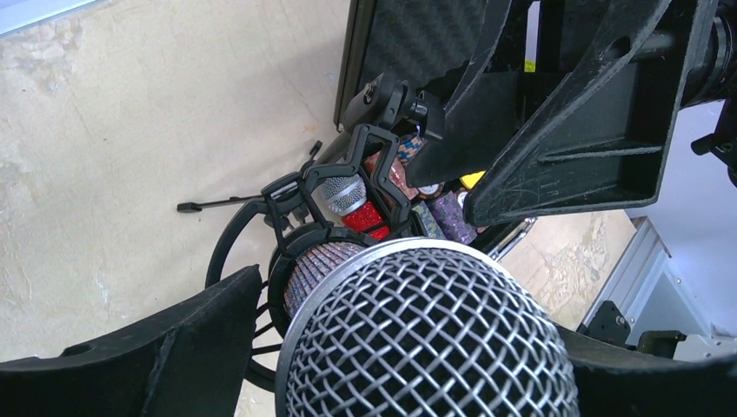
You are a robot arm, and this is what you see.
- What's the camera's distance to the surface at (167, 31) in metres? No need to be exact.
= 0.39
- What's the distance from my viewpoint to the surface at (332, 78) in metres? No need to be exact.
= 0.47
- quick q: the surface at (187, 23) farther from cam than the surface at (109, 245)?
= Yes
